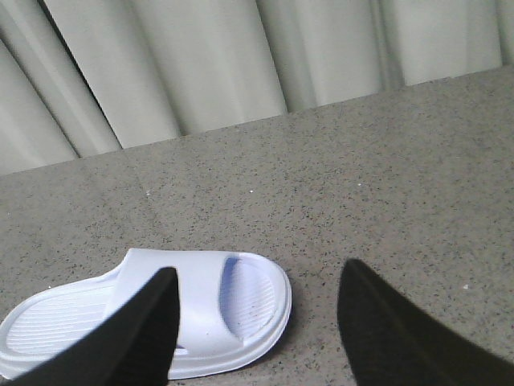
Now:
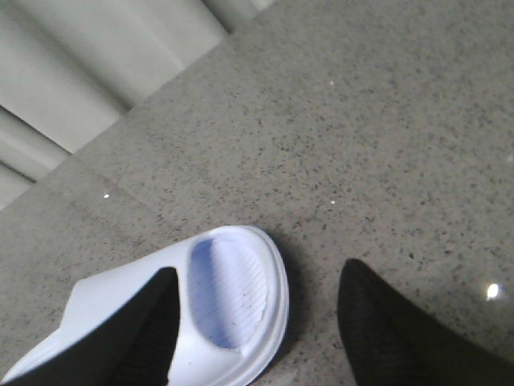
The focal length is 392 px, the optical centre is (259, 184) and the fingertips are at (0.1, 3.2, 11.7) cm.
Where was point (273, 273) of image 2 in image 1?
[283, 298]
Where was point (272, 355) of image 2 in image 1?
[264, 352]
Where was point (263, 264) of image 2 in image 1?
[275, 289]
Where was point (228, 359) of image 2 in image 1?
[233, 342]
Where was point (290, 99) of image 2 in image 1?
[324, 183]
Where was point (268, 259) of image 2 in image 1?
[281, 288]
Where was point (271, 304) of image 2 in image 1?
[276, 317]
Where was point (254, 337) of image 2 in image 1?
[256, 335]
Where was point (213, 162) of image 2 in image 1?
[248, 204]
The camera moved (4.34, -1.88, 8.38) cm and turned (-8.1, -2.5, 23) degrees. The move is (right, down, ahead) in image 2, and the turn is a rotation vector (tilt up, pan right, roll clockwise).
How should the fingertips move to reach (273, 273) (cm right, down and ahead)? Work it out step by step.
Same point in image 1: (283, 298)
Lens distortion: small
Without the rotation = (283, 298) rotated by (8.1, 2.5, -23) degrees = (330, 221)
Parallax in x = 330 − 273 = 57 px
Pixels from centre = 330 − 259 = 71 px
Depth = (focal length × move right − pixels from centre × move ahead) / parallax = (392 × 4.34 − 71 × 8.38) / 57 = (1701.28 − 594.98) / 57 = 1106.3 / 57 = 19.4 cm
Right of the camera = (x − centre x) × depth / focal length = (273 − 259) × 19.4 / 392 = 0.7 cm
Down from the camera = (y − centre y) × depth / focal length = (273 − 184) × 19.4 / 392 = 4.4 cm
From the fingertips = (right, down, depth) − fingertips = (0.7, 4.4, 19.4) − (0.1, 3.2, 11.7) = (0.6, 1.2, 7.7) cm
Would the fingertips close on that exact spot? no
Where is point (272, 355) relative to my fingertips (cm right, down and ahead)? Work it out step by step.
Same point in image 1: (264, 352)
Lens distortion: small
Without the rotation = (264, 352) rotated by (8.1, 2.5, -23) degrees = (332, 274)
Parallax in y = 274 − 355 = -81 px
Pixels from centre = 274 − 184 = 90 px
Depth = (focal length × move down − pixels from centre × move ahead) / parallax = (392 × (-1.88) − 90 × 8.38) / (-81) = (-736.96 − 754.2) / (-81) = -1491.16 / (-81) = 18.4 cm
Right of the camera = (x − centre x) × depth / focal length = (272 − 259) × 18.4 / 392 = 0.6 cm
Down from the camera = (y − centre y) × depth / focal length = (355 − 184) × 18.4 / 392 = 8.0 cm
From the fingertips = (right, down, depth) − fingertips = (0.6, 8.0, 18.4) − (0.1, 3.2, 11.7) = (0.5, 4.8, 6.7) cm
Would the fingertips close on that exact spot? no
